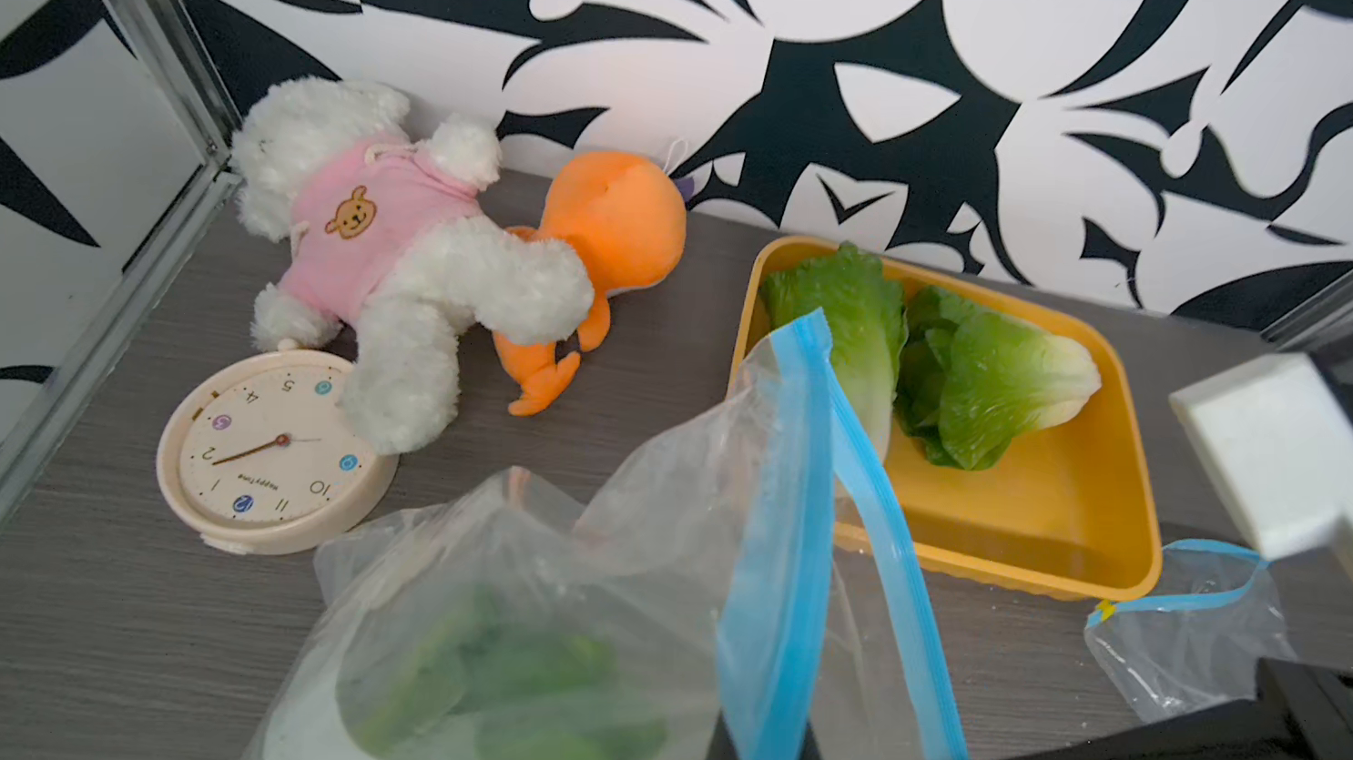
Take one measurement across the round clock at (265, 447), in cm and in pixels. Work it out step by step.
Actual size ≈ 12.8 cm
Opposite edges: (228, 367), (312, 546)
Size in the image = √((312 − 228)² + (546 − 367)²) = 198 px
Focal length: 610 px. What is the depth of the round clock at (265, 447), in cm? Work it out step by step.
Distance from the camera = focal length × actual size / size in the image = 610 × 12.8 / 198 = 39.4 cm
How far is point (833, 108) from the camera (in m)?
0.55
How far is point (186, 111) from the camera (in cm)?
52.1
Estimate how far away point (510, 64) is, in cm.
51.4
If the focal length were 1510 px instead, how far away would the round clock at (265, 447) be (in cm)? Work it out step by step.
Distance from the camera = focal length × actual size / size in the image = 1510 × 12.8 / 198 = 97.6 cm
